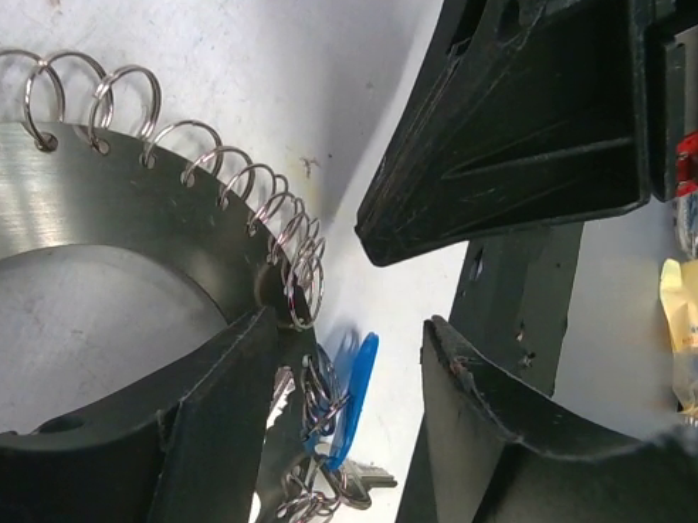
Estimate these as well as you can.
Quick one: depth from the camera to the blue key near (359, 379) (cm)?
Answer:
~19.5 centimeters
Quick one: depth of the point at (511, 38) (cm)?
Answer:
~11.5 centimeters
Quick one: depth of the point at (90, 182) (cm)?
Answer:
~13.1 centimeters
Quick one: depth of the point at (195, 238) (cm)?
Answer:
~15.1 centimeters
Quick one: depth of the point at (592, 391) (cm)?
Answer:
~39.7 centimeters
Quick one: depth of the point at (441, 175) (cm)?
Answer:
~14.4 centimeters
